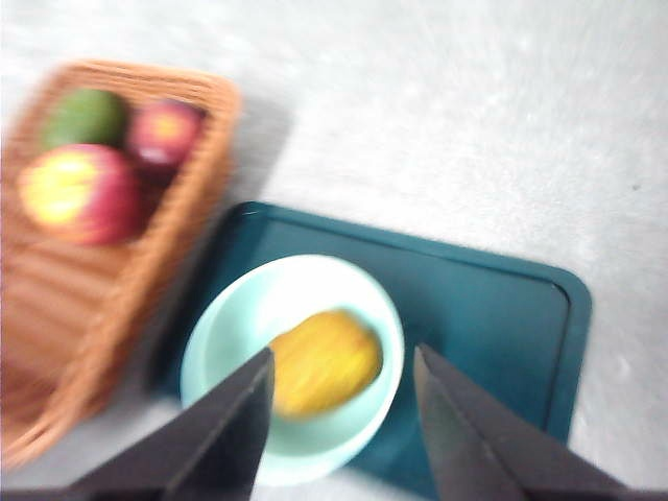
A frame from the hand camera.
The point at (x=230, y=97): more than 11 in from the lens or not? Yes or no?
Yes
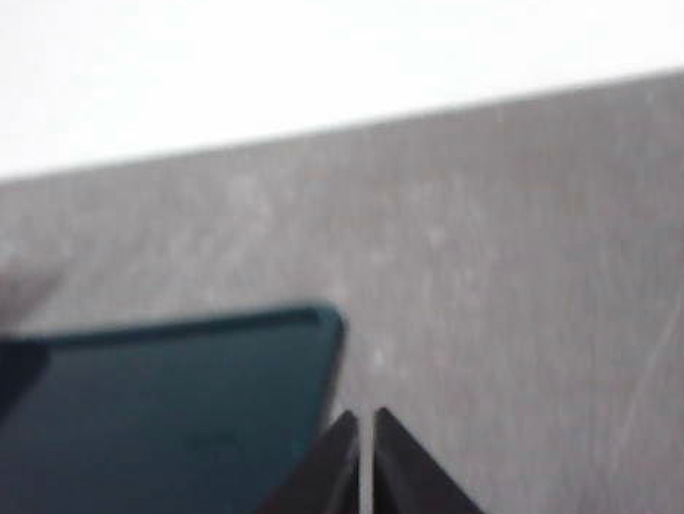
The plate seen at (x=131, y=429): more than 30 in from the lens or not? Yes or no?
No
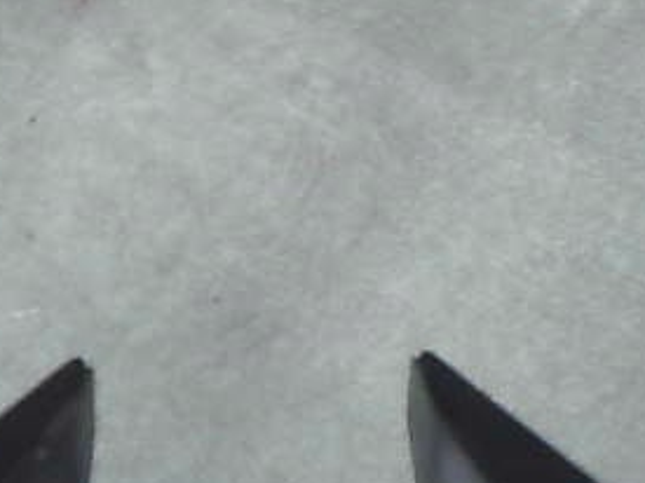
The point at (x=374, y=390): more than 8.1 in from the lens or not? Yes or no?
Yes
